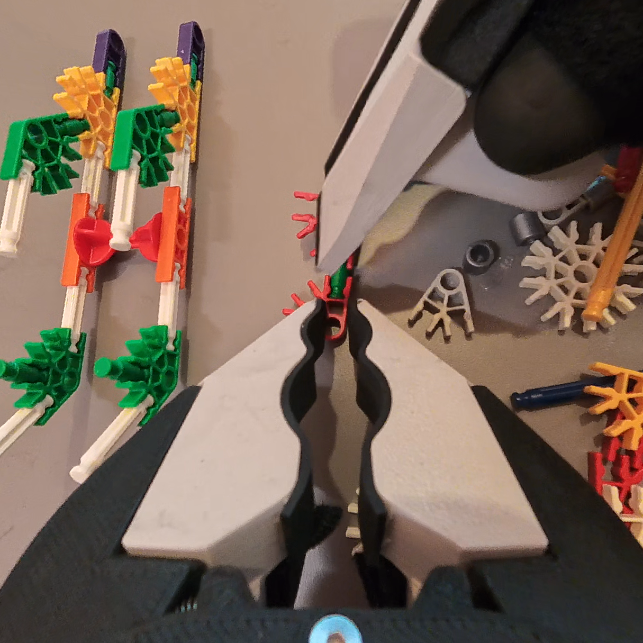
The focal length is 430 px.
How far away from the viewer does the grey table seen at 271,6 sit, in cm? 19.3
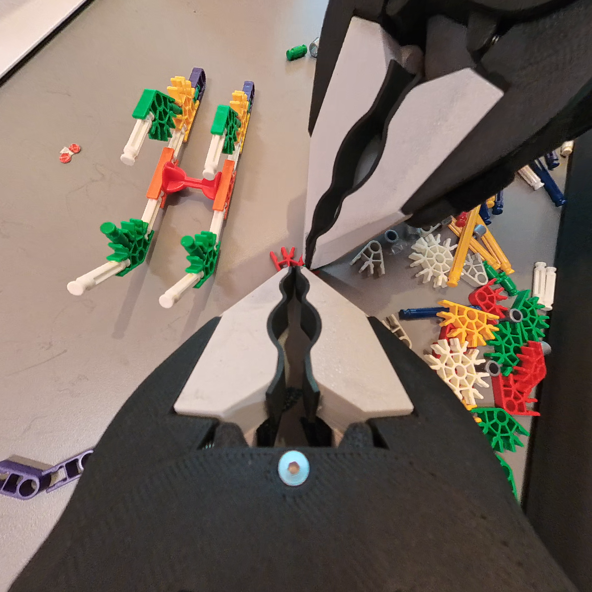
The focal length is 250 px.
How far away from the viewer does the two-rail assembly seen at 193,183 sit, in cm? 15.3
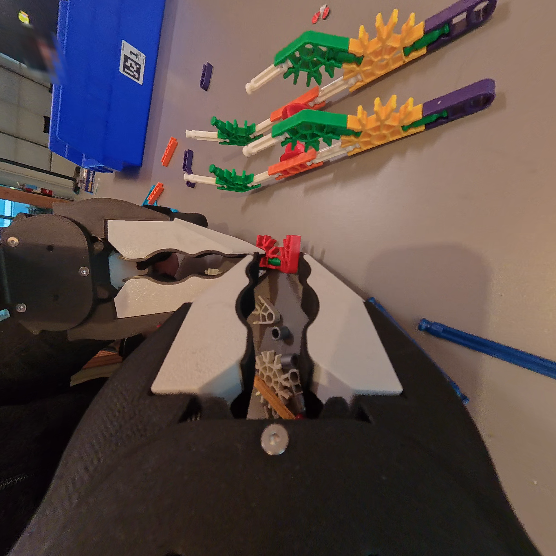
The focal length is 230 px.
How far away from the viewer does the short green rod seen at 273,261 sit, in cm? 16.5
